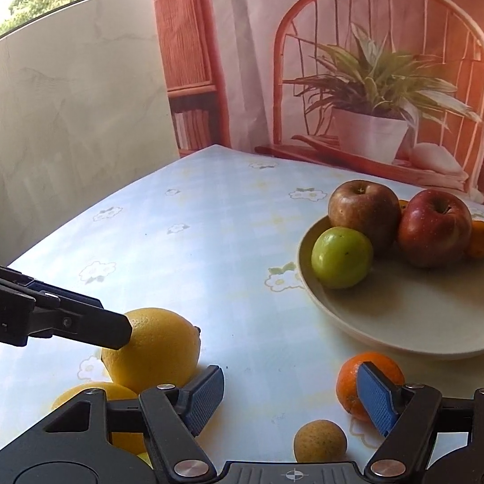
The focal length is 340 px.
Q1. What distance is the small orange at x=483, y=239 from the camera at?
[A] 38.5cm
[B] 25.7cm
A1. B

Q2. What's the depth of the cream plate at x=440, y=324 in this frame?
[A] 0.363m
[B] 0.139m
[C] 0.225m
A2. C

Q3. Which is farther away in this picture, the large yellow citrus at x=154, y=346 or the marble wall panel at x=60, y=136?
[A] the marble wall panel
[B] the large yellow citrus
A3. A

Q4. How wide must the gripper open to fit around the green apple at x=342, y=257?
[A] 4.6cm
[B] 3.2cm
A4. A

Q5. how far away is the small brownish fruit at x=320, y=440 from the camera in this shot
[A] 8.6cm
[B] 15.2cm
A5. B

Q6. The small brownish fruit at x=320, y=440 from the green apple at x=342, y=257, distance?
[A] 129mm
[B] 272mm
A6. A

